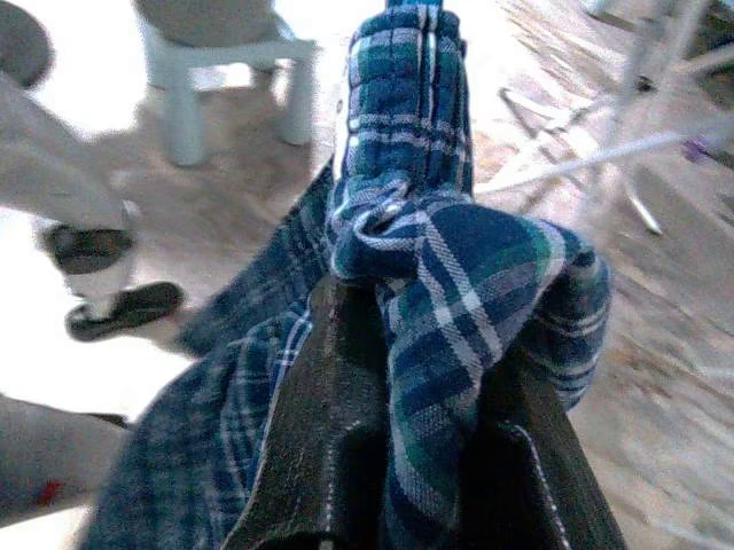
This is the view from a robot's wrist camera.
Is the gap between the camera and the spot at <627, 93> smaller than 59 inches?
yes
which one is more distant the spot at <442, 17> or the spot at <286, 171>
the spot at <286, 171>
What's the range from the camera to the spot at <533, 195>? Roughly is fine.
47 inches
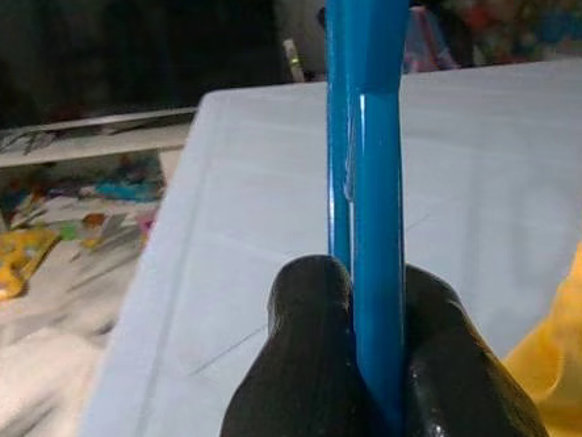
Is the gap between the camera and the spot at <180, 295> smaller than 20 inches?
yes
which one is more distant the spot at <556, 235> or the spot at <247, 403>
the spot at <556, 235>
What's the range from the camera to the spot at <344, 341>? Roughly is fine.
3 inches
